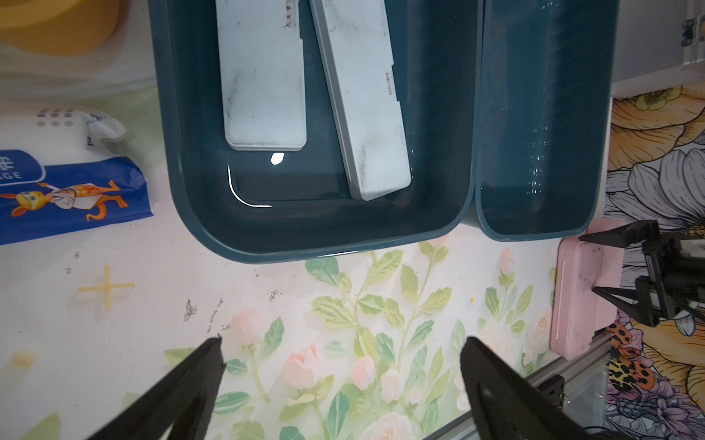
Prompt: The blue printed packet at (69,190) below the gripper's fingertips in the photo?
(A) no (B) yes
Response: (A)

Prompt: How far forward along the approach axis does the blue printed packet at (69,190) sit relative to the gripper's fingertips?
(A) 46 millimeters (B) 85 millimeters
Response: (B)

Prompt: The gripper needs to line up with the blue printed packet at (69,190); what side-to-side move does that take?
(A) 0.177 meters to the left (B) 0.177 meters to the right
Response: (A)

